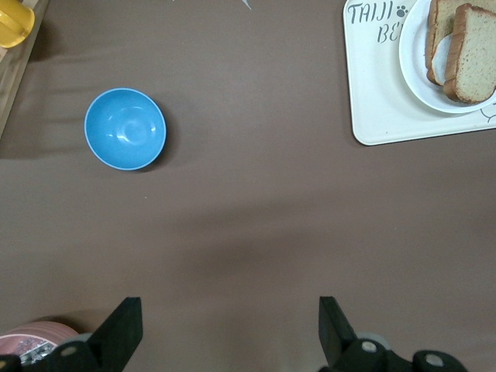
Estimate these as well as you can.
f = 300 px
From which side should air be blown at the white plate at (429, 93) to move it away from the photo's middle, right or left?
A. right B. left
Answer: B
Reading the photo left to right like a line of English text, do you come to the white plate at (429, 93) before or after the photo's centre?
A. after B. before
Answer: A
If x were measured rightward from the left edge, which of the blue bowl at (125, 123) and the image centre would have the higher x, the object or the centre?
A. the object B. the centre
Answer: B
